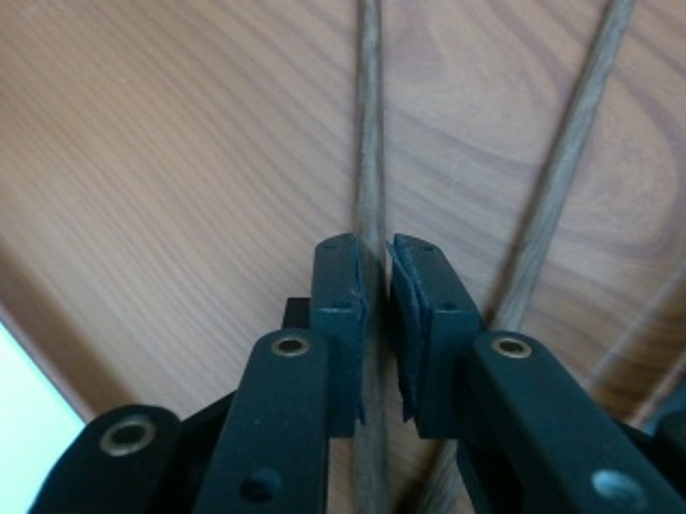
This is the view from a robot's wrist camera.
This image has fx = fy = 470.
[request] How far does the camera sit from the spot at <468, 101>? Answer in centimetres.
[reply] Roughly 12.6 centimetres.
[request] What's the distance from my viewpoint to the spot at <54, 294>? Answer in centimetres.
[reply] Maybe 11.4 centimetres.
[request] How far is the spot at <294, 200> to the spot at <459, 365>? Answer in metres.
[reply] approx 0.064 metres
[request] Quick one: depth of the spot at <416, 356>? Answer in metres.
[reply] Close to 0.077 metres.
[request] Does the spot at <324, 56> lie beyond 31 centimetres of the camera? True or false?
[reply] False
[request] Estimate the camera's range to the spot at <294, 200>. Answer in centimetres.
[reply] Maybe 12.0 centimetres.
